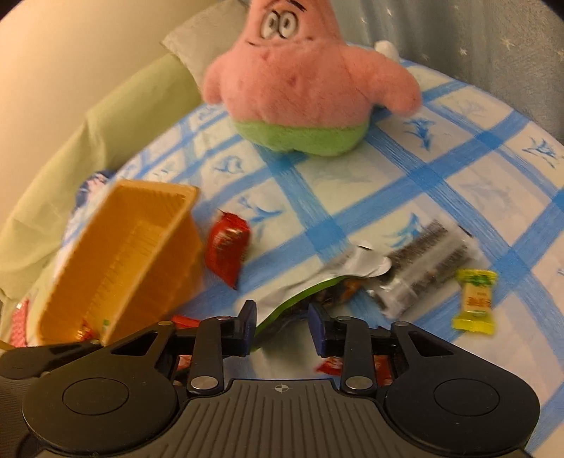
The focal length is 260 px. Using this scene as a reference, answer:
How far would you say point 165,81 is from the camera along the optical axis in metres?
1.014

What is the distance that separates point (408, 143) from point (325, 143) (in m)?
0.097

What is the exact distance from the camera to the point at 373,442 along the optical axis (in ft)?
0.124

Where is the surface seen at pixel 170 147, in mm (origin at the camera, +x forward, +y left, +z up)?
(469, 221, 192)

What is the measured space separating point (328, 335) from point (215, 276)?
17.5 cm

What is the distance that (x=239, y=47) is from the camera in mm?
205

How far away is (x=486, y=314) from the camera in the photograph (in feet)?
0.429

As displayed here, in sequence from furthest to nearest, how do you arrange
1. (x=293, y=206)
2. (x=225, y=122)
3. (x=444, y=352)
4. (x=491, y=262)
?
(x=225, y=122) > (x=293, y=206) > (x=491, y=262) > (x=444, y=352)

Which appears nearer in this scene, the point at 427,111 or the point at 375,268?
the point at 375,268

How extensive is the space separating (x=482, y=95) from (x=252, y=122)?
330 mm

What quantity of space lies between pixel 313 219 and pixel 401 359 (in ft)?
0.586

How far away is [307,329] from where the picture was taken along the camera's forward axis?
0.185 m

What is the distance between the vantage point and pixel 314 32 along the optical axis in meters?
0.178

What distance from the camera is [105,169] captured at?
110.0cm

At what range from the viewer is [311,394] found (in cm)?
5.4

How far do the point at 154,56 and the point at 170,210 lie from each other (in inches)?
51.97

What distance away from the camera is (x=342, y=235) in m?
0.218

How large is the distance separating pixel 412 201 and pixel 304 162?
5.07 inches

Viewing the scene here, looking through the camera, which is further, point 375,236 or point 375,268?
point 375,236

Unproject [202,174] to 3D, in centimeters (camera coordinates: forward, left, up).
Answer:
(35.4, 11.1, 9.9)

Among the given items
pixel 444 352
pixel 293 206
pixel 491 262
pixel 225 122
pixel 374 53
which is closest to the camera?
pixel 444 352

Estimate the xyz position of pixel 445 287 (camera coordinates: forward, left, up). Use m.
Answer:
(0.159, -0.117, -0.031)

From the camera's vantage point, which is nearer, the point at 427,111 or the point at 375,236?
the point at 375,236
